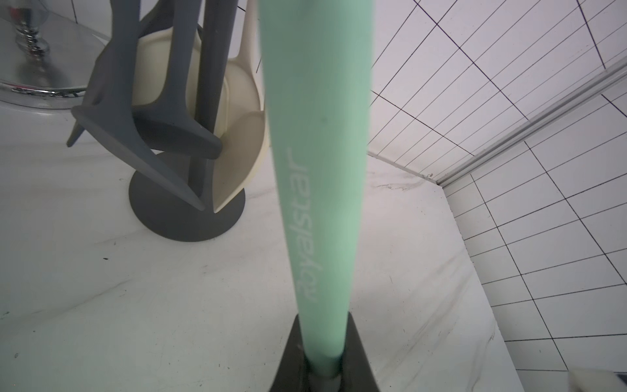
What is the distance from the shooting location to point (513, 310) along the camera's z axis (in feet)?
1.919

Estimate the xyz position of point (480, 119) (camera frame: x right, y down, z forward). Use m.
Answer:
(0.417, -0.196, 0.590)

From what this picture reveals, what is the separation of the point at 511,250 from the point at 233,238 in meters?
0.720

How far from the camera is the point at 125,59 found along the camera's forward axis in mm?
135

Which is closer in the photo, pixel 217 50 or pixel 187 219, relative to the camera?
pixel 217 50

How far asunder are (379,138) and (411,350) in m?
0.469

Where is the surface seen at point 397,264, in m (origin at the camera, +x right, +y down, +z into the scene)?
(0.158, 0.137, 0.478)

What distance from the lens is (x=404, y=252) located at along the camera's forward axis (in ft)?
1.682

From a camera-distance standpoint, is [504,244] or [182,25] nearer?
[182,25]

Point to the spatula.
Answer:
[319, 204]

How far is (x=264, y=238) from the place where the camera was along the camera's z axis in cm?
33.4

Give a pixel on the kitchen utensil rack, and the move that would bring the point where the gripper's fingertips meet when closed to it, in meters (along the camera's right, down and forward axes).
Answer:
[189, 217], offset (-0.176, -0.025, 0.192)

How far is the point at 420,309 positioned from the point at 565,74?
0.600 m

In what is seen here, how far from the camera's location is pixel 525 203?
60.9cm

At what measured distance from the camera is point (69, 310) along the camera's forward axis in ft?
0.657

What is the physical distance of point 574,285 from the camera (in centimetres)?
50.3

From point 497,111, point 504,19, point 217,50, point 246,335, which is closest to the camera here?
point 217,50

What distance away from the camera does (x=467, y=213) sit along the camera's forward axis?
2.383 ft

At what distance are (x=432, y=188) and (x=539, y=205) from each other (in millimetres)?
266
